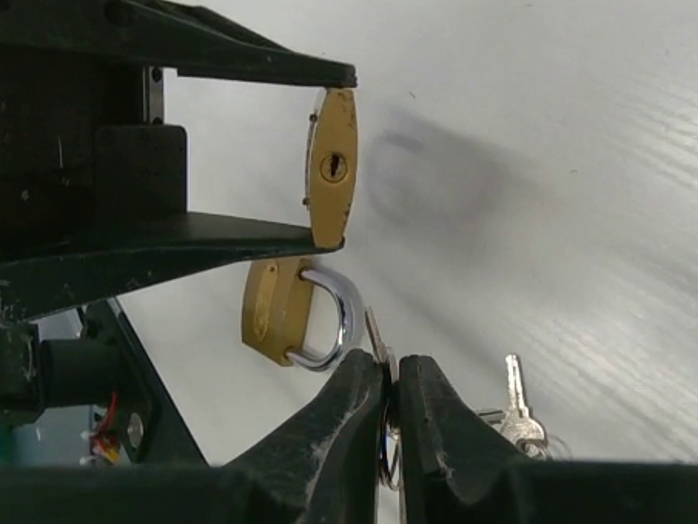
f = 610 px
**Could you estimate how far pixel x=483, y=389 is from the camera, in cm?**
Depth: 26.1 centimeters.

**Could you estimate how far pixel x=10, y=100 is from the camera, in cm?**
Depth: 19.6 centimeters.

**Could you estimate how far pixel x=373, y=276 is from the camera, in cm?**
Depth: 32.4 centimeters.

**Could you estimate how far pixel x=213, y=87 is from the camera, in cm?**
Depth: 49.1 centimeters.

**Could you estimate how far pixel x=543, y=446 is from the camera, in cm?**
Depth: 23.2 centimeters.

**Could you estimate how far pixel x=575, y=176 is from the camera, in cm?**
Depth: 23.6 centimeters.

